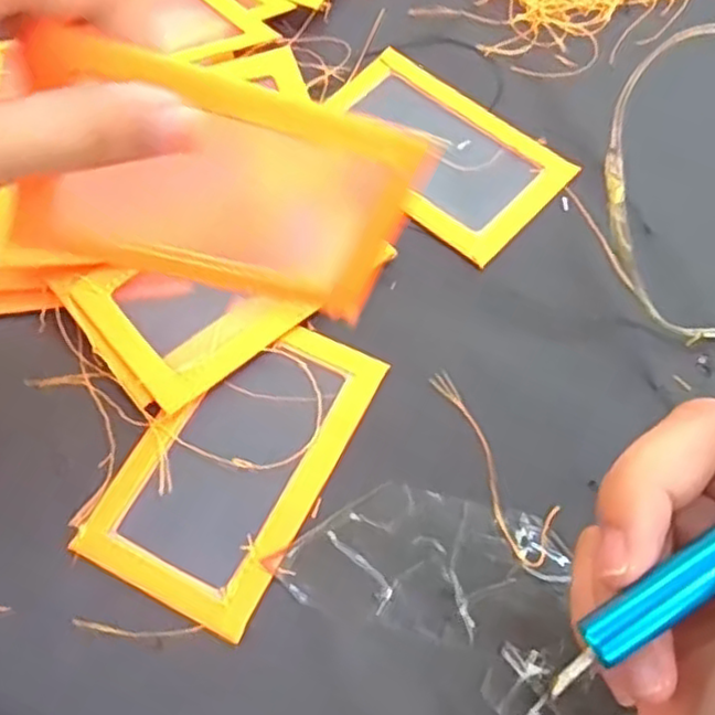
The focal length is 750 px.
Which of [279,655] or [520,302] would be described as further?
[520,302]

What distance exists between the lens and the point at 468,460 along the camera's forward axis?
257mm

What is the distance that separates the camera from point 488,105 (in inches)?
12.83

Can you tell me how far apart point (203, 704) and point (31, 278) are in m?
0.162

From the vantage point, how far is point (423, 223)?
0.963 ft

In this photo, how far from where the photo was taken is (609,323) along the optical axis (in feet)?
0.884

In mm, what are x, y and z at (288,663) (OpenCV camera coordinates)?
(-21, 93, 227)

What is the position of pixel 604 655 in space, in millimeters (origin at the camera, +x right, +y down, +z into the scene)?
(49, 59, 149)

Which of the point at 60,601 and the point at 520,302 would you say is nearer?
the point at 60,601

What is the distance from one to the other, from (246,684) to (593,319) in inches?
6.67

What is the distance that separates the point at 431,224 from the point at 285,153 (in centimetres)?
10.3

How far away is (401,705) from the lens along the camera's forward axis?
220 millimetres

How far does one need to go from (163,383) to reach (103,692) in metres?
0.099

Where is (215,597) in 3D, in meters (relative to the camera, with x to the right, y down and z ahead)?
(-0.044, 0.075, 0.233)

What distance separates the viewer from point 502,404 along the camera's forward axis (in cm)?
26.3

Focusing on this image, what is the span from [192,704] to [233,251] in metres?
0.135

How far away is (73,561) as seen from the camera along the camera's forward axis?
24.0 centimetres

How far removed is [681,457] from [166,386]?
16.9 centimetres

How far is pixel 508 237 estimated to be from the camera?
293 millimetres

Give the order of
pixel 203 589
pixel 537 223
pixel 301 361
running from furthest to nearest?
pixel 537 223, pixel 301 361, pixel 203 589

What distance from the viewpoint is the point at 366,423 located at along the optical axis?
10.22 inches

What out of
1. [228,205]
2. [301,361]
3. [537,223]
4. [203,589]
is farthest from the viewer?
[537,223]
